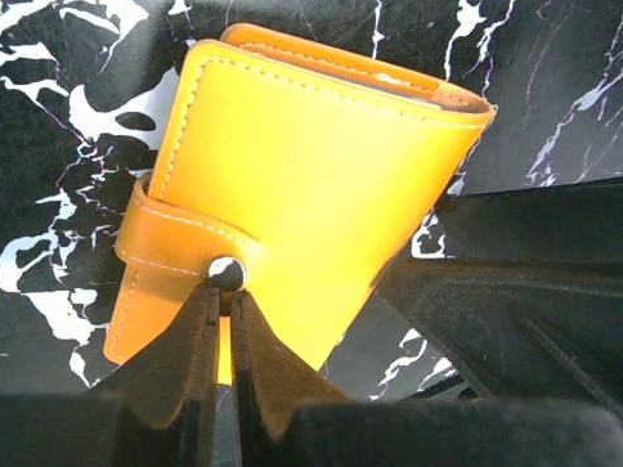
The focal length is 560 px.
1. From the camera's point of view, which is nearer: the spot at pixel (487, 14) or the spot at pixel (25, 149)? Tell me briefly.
I'd say the spot at pixel (25, 149).
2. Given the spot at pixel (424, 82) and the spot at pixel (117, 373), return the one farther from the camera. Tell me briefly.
The farther one is the spot at pixel (424, 82).
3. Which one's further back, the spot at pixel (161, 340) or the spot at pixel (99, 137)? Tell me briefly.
The spot at pixel (99, 137) lies farther out.
